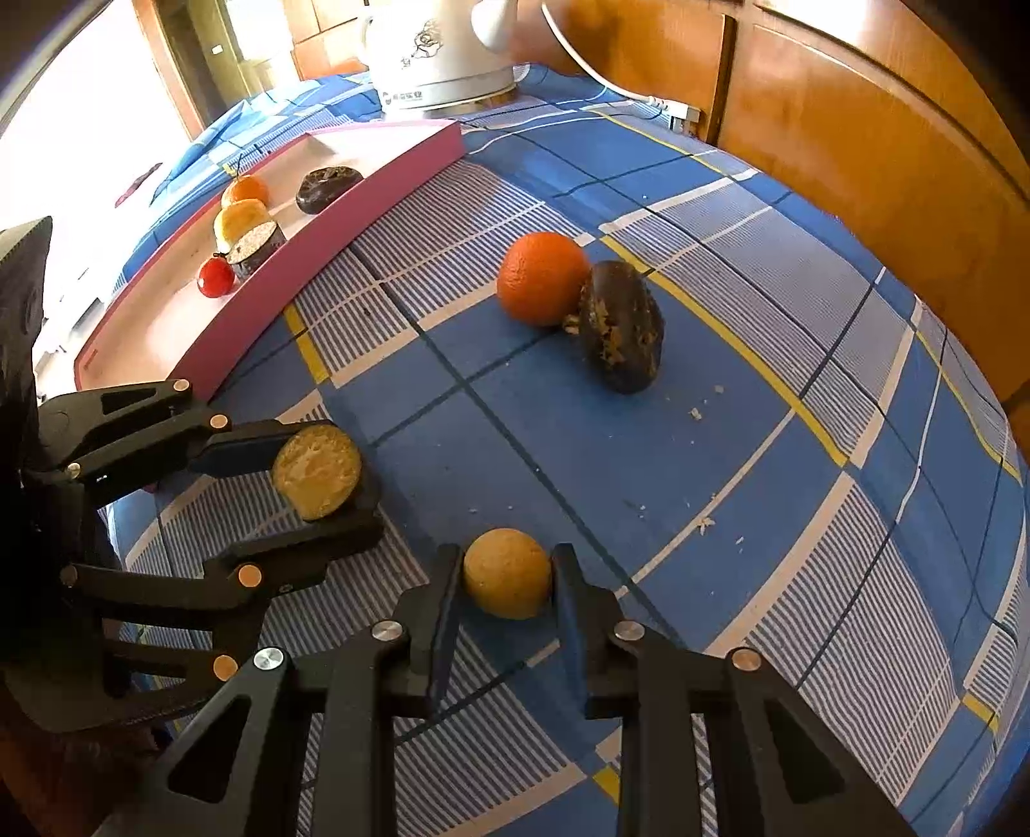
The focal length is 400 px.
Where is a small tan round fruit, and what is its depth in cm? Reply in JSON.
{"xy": [506, 564], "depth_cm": 10.5}
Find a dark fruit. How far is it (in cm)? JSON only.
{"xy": [620, 318], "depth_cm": 11.7}
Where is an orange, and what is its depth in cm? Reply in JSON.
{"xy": [545, 272], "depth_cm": 13.6}
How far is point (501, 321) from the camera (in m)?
0.16
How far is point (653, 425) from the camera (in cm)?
14.2
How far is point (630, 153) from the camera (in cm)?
22.6
